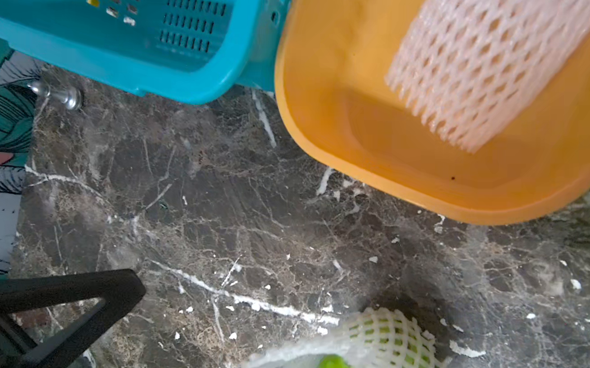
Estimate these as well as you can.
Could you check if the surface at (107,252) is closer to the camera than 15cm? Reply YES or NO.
NO
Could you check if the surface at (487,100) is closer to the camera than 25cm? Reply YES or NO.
YES
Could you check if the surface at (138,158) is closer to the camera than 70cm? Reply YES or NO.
YES
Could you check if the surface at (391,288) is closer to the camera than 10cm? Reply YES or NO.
NO
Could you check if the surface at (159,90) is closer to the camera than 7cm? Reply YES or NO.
NO
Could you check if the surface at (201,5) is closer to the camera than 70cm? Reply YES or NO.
YES
